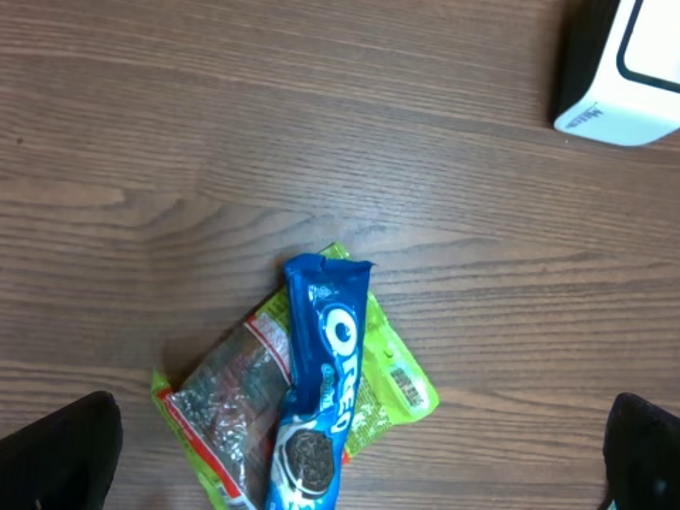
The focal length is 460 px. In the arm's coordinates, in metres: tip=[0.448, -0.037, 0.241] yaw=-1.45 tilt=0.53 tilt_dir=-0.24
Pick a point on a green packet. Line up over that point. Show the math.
Green packet: pixel (220, 412)
Spot straight below the gripper: (291, 320)
Gap right in the picture ≈ -0.044 m
Gap up in the picture ≈ -0.060 m
Picture right, in the arm's axes = (cos(yaw), sin(yaw)) = (cos(-1.45), sin(-1.45)) = (0.121, -0.993)
Picture up, in the arm's axes = (-sin(yaw), cos(yaw)) = (0.993, 0.121)
Move = gap right × picture right + gap up × picture up = -0.044 × (0.121, -0.993) + (-0.060) × (0.993, 0.121) = (-0.065, 0.036) m
Goal = tip + move = (0.448, -0.037) + (-0.065, 0.036) = (0.383, -0.001) m
Length of the move = √((-0.065)² + 0.036²) = 0.074 m
Lined up already (within 0.02 m)? 0.074 ≥ 0.02, so no
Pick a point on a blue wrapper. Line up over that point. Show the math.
Blue wrapper: pixel (327, 282)
Spot straight below the gripper: (291, 320)
Gap right in the picture ≈ 0.021 m
Gap up in the picture ≈ 0.024 m
Picture right, in the arm's axes = (cos(yaw), sin(yaw)) = (cos(-1.45), sin(-1.45)) = (0.121, -0.993)
Picture up, in the arm's axes = (-sin(yaw), cos(yaw)) = (0.993, 0.121)
Move = gap right × picture right + gap up × picture up = 0.021 × (0.121, -0.993) + 0.024 × (0.993, 0.121) = (0.026, -0.018) m
Goal = tip + move = (0.448, -0.037) + (0.026, -0.018) = (0.474, -0.055) m
Length of the move = √(0.026² + (-0.018)²) = 0.032 m
Lined up already (within 0.02 m)? 0.032 ≥ 0.02, so no
